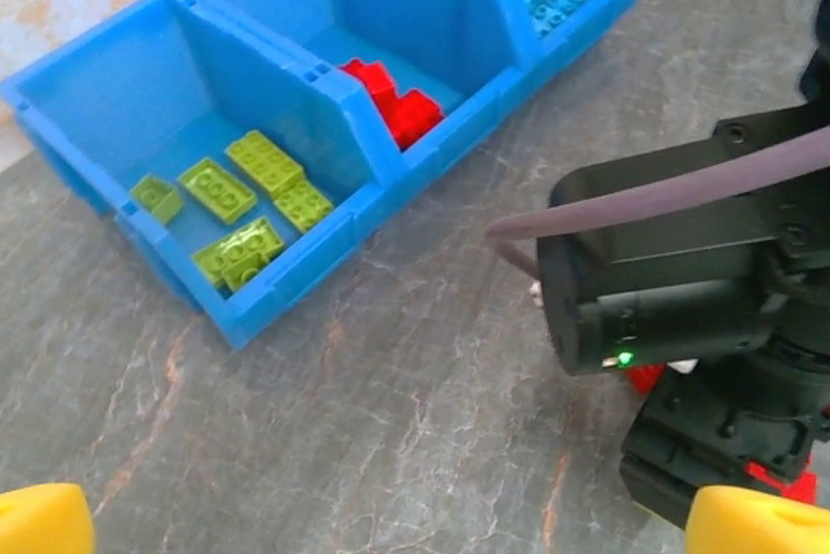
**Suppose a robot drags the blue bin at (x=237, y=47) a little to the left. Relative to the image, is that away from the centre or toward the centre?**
Away from the centre

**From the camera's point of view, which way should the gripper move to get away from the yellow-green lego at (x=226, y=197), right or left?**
Right

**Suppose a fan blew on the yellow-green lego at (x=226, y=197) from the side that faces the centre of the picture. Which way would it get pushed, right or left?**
Left

